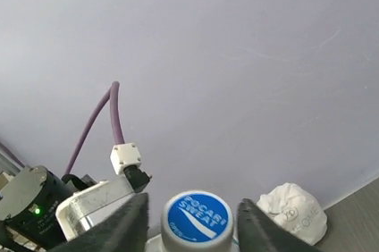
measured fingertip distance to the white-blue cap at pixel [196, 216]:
0.6 inches.
